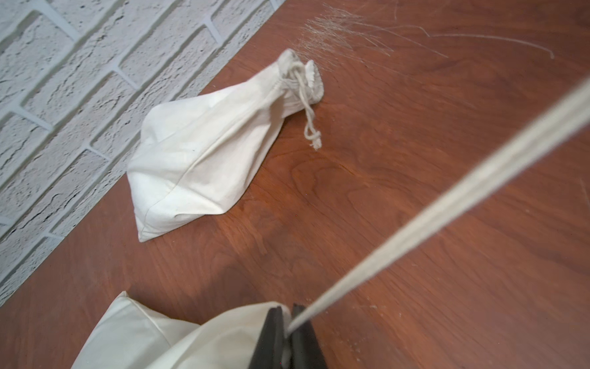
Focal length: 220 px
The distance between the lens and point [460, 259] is 0.169m.
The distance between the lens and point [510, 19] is 0.232m.
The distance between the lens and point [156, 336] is 0.197m.
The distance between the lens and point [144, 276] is 0.288m.
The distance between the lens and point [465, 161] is 0.195m.
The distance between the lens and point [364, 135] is 0.243m.
